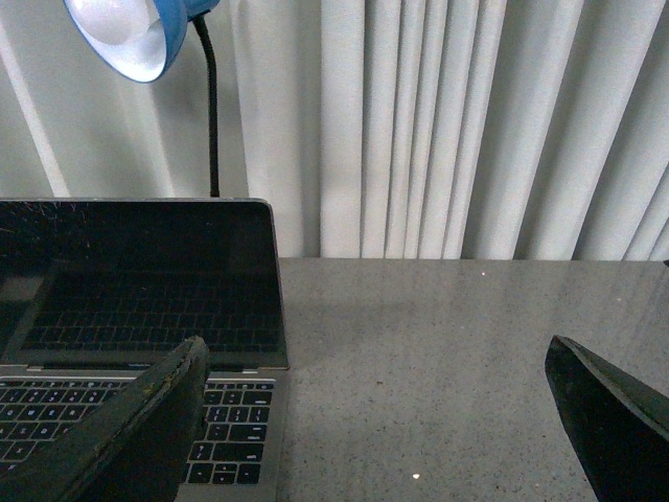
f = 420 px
* **lateral and vertical TCP move to the blue desk lamp near (137,38):** left 17.6cm, then up 5.5cm
* **forward gap from the gripper tips along the tool axis to the blue desk lamp near (137,38):** 31.8cm
